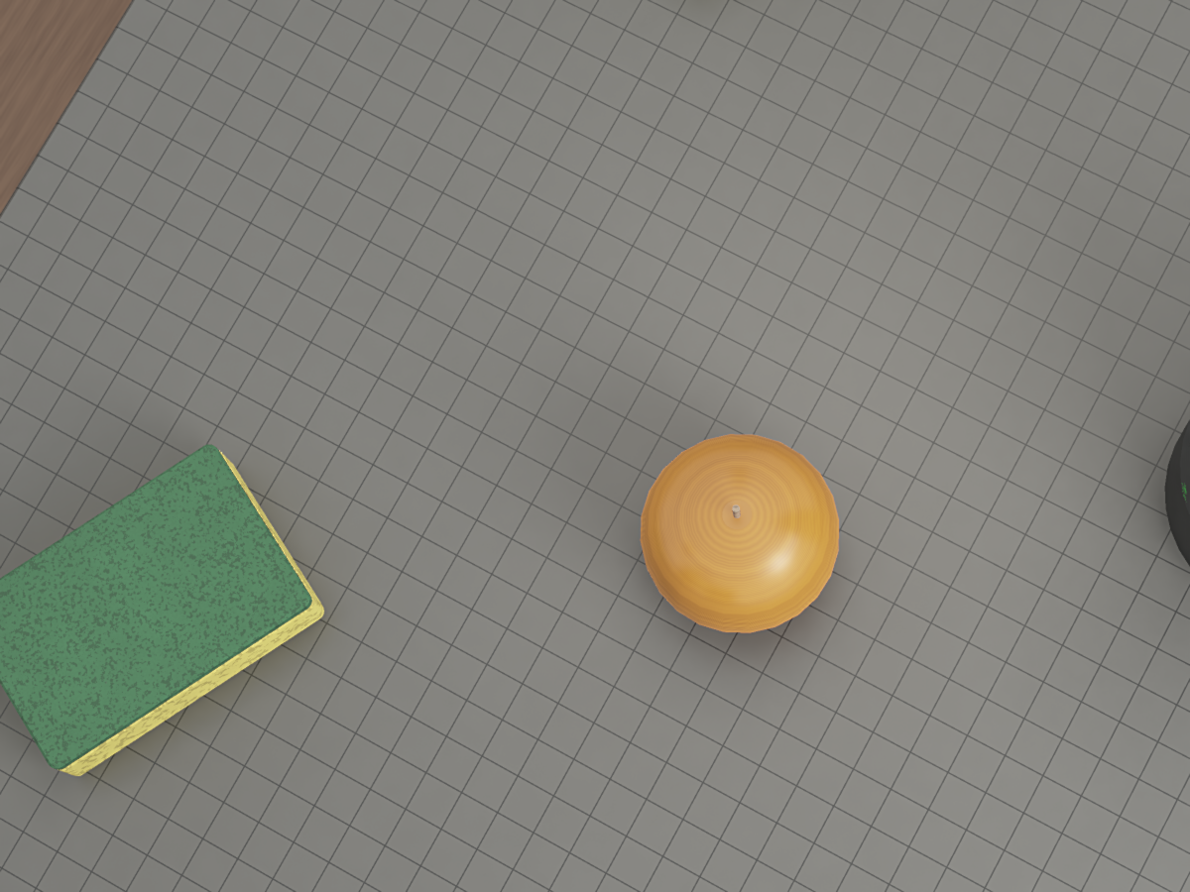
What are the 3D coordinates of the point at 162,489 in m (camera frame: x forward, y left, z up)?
(0.894, 0.152, -0.015)

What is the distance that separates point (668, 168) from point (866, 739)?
8.71 inches

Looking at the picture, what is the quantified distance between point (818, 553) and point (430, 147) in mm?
222

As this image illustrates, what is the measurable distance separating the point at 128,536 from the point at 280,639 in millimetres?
64

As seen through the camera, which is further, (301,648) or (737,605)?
(301,648)

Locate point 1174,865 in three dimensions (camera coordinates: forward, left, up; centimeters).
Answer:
(86.3, -19.7, -14.3)

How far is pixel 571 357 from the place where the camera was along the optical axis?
92.2 centimetres

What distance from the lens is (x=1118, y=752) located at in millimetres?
874

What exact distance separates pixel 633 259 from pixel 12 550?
249mm

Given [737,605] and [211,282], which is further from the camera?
[211,282]

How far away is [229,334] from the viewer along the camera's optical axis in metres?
0.94

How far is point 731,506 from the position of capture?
2.758 feet

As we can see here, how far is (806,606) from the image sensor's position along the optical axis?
2.837ft

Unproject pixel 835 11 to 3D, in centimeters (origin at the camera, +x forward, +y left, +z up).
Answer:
(94.4, -8.9, 16.1)

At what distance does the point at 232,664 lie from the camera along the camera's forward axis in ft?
2.92

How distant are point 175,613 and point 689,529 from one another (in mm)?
184

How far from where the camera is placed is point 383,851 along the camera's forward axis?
0.89 meters

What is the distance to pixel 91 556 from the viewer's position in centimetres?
89.1

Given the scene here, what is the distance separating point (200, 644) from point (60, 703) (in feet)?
0.17

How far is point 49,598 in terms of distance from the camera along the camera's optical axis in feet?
2.92

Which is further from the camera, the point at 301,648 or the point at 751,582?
the point at 301,648
